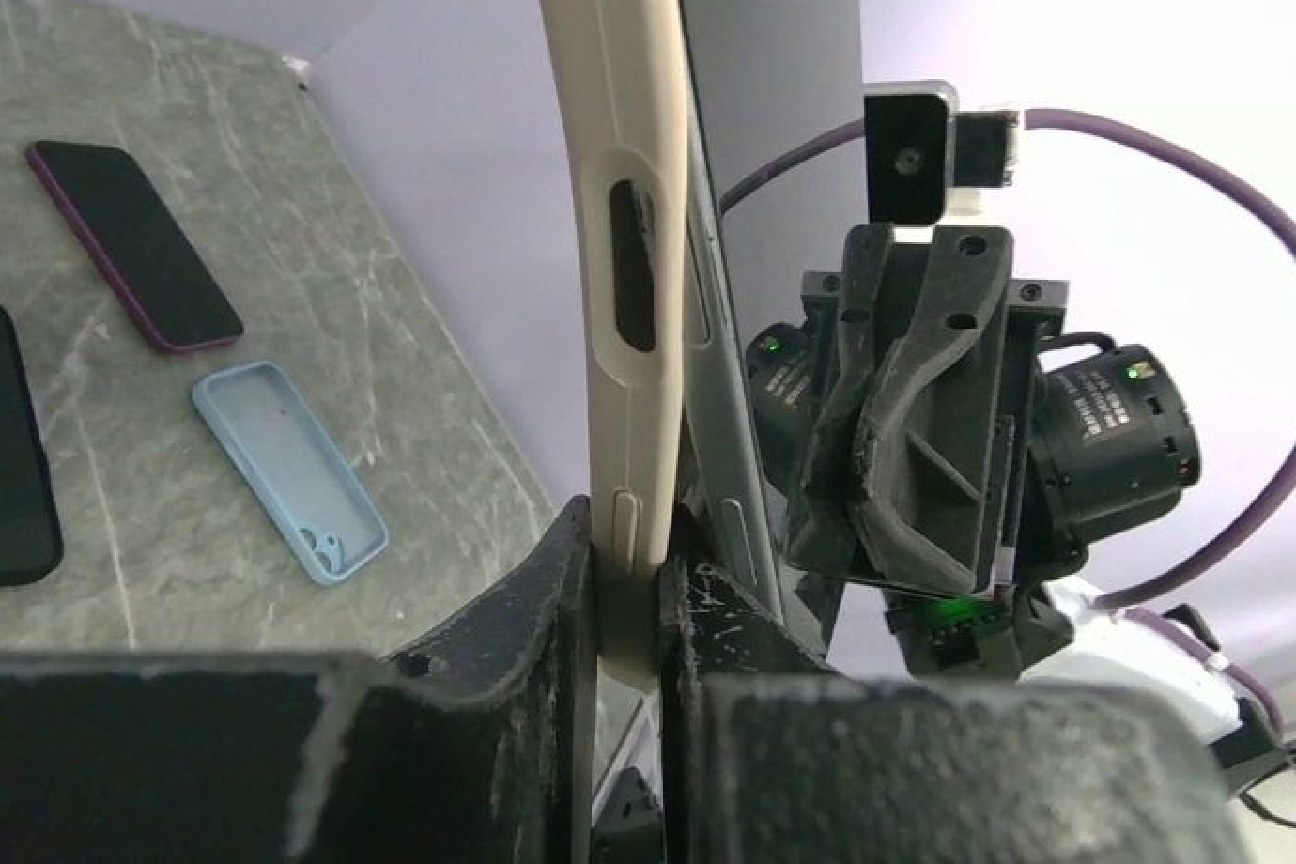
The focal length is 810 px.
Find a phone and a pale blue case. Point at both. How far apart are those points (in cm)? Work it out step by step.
Phone: pixel (94, 179), depth ~ 49.8 cm
Pale blue case: pixel (248, 402), depth ~ 52.5 cm
Offset in the image plane ~ 16.1 cm
Depth offset = 52.5 - 49.8 = 2.7 cm
Total distance = sqrt(offset in the image plane**2 + depth offset**2) = sqrt(16.1**2 + 2.7**2) = 16.3 cm
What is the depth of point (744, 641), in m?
0.083
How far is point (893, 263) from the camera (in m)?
0.230
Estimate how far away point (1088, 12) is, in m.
0.663
